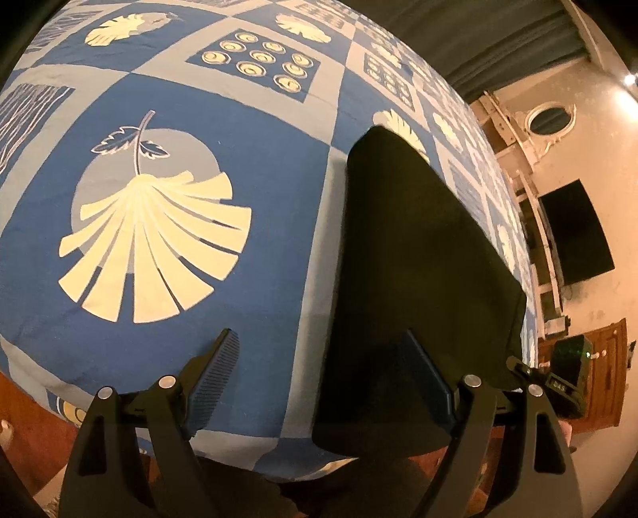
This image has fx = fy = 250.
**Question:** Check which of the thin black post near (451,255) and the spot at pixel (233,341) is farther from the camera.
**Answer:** not in the image

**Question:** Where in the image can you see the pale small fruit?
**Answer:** not visible

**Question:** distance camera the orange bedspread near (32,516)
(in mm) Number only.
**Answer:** no orange bedspread in this image

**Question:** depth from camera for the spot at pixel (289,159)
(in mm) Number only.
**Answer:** 183

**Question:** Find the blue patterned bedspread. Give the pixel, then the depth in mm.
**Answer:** (200,99), 153mm

